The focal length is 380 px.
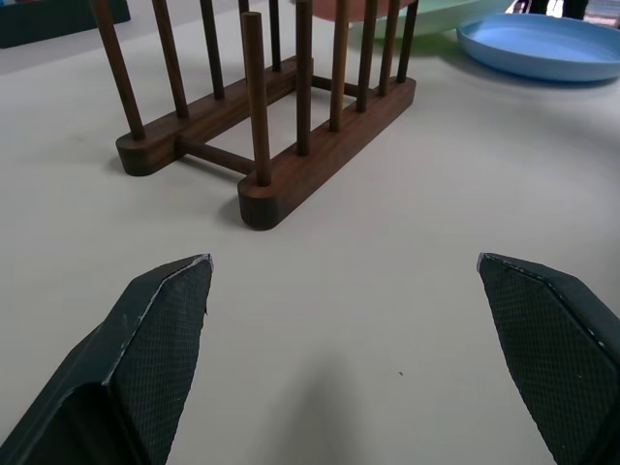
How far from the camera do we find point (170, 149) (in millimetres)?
256

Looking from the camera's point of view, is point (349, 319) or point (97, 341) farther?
point (349, 319)

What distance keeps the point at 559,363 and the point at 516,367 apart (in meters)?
0.02

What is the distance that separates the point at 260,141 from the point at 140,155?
9.2cm

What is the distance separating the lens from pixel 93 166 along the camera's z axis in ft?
0.82

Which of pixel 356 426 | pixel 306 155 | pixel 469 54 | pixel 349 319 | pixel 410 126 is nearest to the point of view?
pixel 356 426

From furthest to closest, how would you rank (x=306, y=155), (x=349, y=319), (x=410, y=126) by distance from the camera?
(x=410, y=126) → (x=306, y=155) → (x=349, y=319)

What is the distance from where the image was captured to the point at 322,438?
12.4 centimetres

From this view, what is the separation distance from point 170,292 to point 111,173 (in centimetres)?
20.0

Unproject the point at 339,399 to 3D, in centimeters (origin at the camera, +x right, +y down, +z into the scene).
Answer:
(1.1, 5.8, 13.5)

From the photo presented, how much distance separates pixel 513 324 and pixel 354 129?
0.20 metres

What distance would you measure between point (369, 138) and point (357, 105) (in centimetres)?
2.5

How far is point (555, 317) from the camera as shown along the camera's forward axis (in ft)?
0.23

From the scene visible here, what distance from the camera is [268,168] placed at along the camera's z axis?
0.673 feet

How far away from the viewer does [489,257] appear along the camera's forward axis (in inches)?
3.85

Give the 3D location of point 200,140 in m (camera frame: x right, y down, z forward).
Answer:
(-0.079, -0.068, 0.275)

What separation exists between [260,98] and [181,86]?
0.376 ft

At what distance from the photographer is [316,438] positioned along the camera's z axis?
124mm

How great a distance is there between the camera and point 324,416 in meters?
0.13

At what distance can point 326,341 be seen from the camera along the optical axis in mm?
153

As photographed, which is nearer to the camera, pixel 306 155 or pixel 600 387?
pixel 600 387

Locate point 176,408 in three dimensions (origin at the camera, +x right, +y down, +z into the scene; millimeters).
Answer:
(-26, 35, 75)
